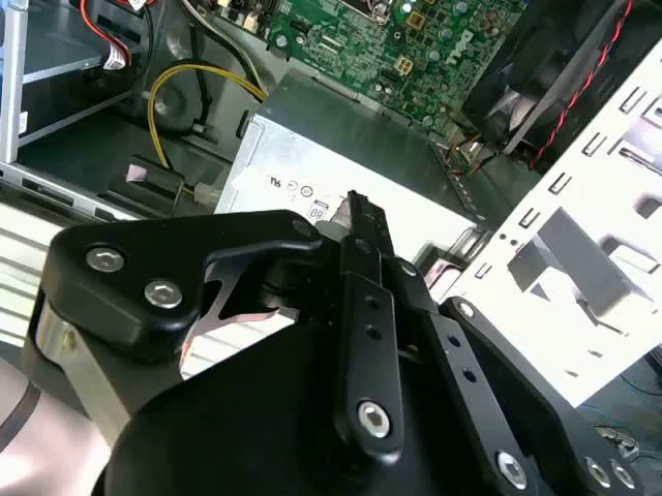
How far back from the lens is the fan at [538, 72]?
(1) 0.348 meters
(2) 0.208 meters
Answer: 2
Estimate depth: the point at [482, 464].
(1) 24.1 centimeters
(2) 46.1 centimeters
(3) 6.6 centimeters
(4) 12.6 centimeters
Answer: 3
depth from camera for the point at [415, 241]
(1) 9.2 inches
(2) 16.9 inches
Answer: 1
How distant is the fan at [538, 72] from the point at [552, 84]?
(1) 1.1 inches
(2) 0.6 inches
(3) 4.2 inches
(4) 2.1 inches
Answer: 1
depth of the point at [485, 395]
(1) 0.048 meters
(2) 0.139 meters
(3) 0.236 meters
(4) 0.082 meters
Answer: 4
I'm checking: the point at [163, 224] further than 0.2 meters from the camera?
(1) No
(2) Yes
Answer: 1
